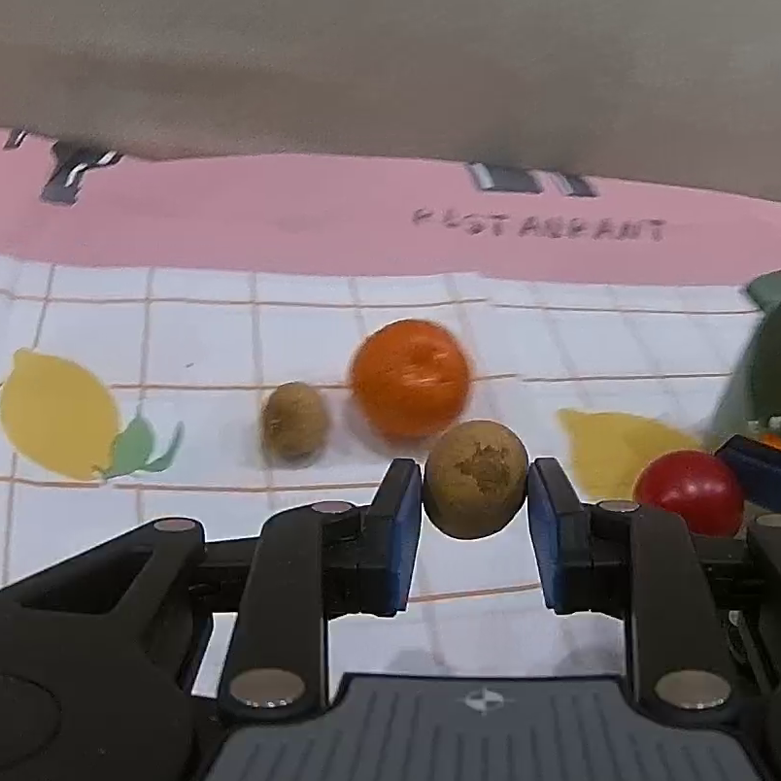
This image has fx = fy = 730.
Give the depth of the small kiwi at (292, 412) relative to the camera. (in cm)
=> Approximately 25.8 centimeters
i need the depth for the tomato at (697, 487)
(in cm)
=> Approximately 16.9 centimeters
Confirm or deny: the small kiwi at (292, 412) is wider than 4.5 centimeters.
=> No
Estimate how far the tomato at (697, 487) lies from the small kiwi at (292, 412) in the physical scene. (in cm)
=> Approximately 15.2 centimeters
